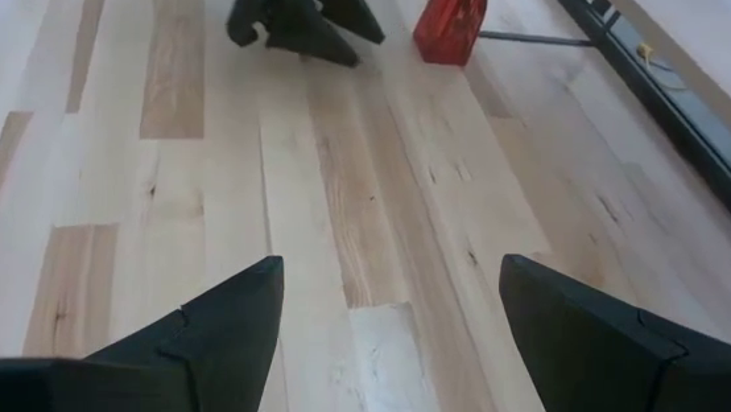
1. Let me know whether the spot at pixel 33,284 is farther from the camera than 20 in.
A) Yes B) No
B
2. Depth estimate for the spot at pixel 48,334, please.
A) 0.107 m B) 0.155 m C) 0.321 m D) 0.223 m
D
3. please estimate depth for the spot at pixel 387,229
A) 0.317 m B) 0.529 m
A
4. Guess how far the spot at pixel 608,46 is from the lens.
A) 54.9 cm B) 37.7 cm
A
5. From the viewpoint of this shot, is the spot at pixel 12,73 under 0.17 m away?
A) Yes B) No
B
